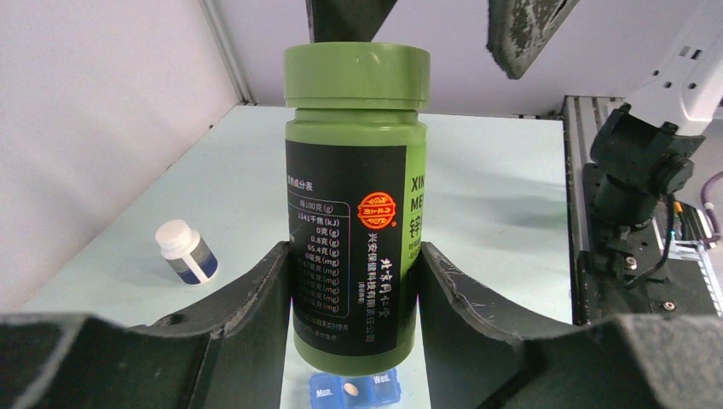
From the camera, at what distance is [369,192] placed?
0.113 meters

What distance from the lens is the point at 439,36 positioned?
0.695 metres

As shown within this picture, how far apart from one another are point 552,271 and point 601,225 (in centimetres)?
9.3

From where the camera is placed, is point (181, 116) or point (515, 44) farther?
point (181, 116)

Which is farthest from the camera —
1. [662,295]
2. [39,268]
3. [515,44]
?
[39,268]

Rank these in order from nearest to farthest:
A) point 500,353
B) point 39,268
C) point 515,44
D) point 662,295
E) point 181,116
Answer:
point 500,353, point 515,44, point 662,295, point 39,268, point 181,116

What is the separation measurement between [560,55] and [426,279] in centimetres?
69.1

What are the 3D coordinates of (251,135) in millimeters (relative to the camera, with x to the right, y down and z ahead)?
(-235, -144, 765)

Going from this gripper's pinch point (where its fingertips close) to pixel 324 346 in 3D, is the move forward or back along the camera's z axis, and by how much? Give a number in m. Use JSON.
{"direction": "back", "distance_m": 0.020}

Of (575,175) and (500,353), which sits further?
(575,175)

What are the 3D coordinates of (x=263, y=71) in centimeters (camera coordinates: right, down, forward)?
(-24.4, -32.3, 88.3)

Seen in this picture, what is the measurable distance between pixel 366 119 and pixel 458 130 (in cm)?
60.0

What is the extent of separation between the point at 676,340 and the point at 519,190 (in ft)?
1.795

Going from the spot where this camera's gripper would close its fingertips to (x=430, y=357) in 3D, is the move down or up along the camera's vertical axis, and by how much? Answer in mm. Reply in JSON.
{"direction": "down", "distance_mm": 32}

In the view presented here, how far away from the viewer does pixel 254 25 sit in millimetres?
806

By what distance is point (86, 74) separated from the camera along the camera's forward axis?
582 mm

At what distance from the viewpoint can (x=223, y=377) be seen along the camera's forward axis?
0.221 feet

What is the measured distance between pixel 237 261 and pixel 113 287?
18.2 cm

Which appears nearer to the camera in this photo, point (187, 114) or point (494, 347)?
point (494, 347)

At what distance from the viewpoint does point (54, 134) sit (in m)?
0.549

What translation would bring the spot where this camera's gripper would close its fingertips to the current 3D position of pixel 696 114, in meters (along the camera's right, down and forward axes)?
(0.312, -0.103, 0.190)

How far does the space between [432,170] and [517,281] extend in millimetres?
234

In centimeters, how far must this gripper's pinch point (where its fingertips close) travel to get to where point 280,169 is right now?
54.4

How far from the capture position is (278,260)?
0.120 m

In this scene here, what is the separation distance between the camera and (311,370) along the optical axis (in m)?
0.391

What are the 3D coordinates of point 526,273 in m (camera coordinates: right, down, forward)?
(0.195, 0.082, 0.439)

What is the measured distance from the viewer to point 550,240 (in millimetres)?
469
